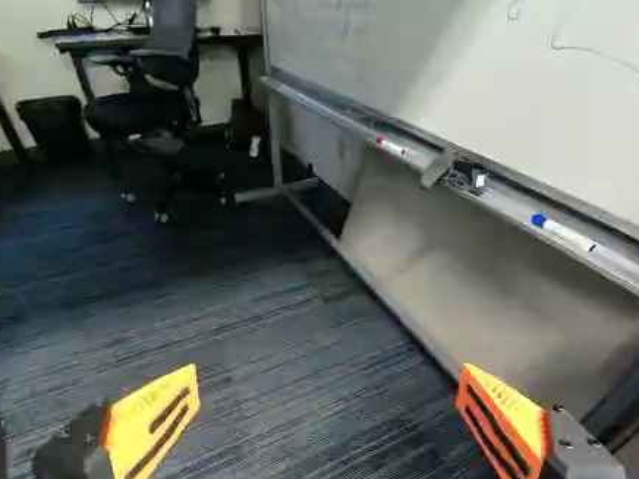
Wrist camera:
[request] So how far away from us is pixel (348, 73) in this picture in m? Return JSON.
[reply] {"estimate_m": 1.21}
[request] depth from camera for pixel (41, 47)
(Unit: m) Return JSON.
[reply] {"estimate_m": 2.46}
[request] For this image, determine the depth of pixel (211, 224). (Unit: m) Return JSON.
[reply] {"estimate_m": 1.95}
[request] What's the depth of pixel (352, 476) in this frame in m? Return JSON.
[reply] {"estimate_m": 0.86}
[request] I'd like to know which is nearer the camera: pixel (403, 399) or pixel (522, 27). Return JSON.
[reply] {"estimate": "pixel (522, 27)"}
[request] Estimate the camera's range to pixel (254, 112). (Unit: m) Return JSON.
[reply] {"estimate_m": 2.78}
